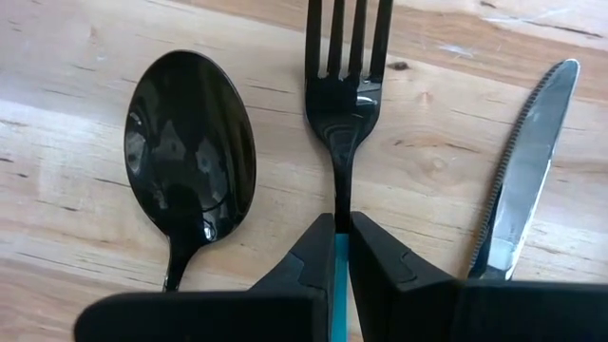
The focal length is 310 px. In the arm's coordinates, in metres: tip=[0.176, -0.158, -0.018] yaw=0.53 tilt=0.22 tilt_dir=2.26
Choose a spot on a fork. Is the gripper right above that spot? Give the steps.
Fork: pixel (343, 99)
Spot straight below the gripper: (341, 224)
Offset right in the image ≈ 0.000 m
Offset up in the image ≈ 0.043 m
Image right, in the arm's axes = (cos(yaw), sin(yaw)) = (cos(0.53), sin(0.53)) = (0.863, 0.506)
Image up, in the arm's axes = (-sin(yaw), cos(yaw)) = (-0.506, 0.863)
Move = offset right * image right + offset up * image up = 0.000 * (0.863, 0.506) + 0.043 * (-0.506, 0.863) = (-0.022, 0.037) m
Goal = tip + move = (0.176, -0.158) + (-0.022, 0.037) = (0.154, -0.121) m
Length of the move = sqrt((-0.022)^2 + 0.037^2) = 0.043 m
Lined up (within 0.02 m)? 0.043 >= 0.02, so no
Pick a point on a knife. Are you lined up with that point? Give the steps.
Knife: pixel (524, 164)
Spot straight below the gripper: (341, 224)
Offset right in the image ≈ 0.064 m
Offset up in the image ≈ 0.022 m
Image right, in the arm's axes = (cos(yaw), sin(yaw)) = (cos(0.53), sin(0.53)) = (0.863, 0.506)
Image up, in the arm's axes = (-sin(yaw), cos(yaw)) = (-0.506, 0.863)
Move = offset right * image right + offset up * image up = 0.064 * (0.863, 0.506) + 0.022 * (-0.506, 0.863) = (0.044, 0.051) m
Goal = tip + move = (0.176, -0.158) + (0.044, 0.051) = (0.220, -0.107) m
Length of the move = sqrt(0.044^2 + 0.051^2) = 0.067 m
Lined up (within 0.02 m)? 0.067 >= 0.02, so no
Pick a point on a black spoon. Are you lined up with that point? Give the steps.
Black spoon: pixel (188, 136)
Spot straight below the gripper: (341, 224)
Offset right in the image ≈ -0.044 m
Offset up in the image ≈ 0.032 m
Image right, in the arm's axes = (cos(yaw), sin(yaw)) = (cos(0.53), sin(0.53)) = (0.863, 0.506)
Image up, in the arm's axes = (-sin(yaw), cos(yaw)) = (-0.506, 0.863)
Move = offset right * image right + offset up * image up = -0.044 * (0.863, 0.506) + 0.032 * (-0.506, 0.863) = (-0.054, 0.005) m
Goal = tip + move = (0.176, -0.158) + (-0.054, 0.005) = (0.122, -0.153) m
Length of the move = sqrt((-0.054)^2 + 0.005^2) = 0.054 m
Lined up (within 0.02 m)? 0.054 >= 0.02, so no
